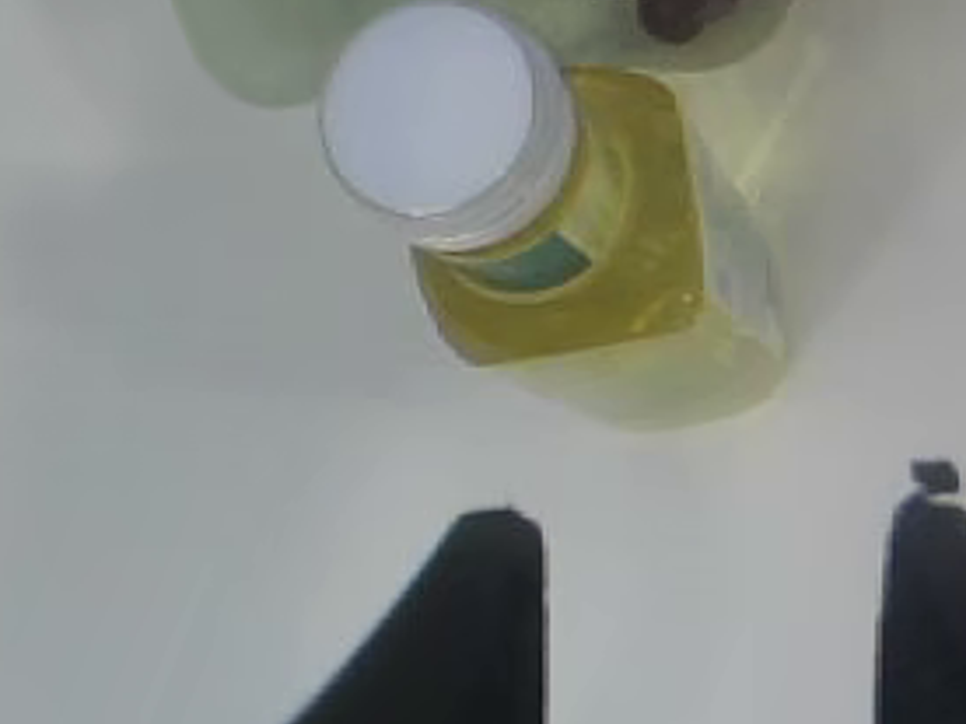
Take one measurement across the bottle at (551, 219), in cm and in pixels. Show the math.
Physical size ≈ 6.4 cm
Edge pixels: (425, 303), (688, 129)
Size in pixels = √((688 - 425)² + (303 - 129)²) = 315 px
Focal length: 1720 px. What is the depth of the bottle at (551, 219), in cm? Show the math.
Distance = focal length · physical size / size in pixels = 1720 · 6.4 / 315 = 34.9 cm
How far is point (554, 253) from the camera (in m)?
0.319
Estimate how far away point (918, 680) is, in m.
0.102
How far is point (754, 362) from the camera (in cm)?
42.8
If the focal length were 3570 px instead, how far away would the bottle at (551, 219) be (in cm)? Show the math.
Distance = focal length · physical size / size in pixels = 3570 · 6.4 / 315 = 72.5 cm
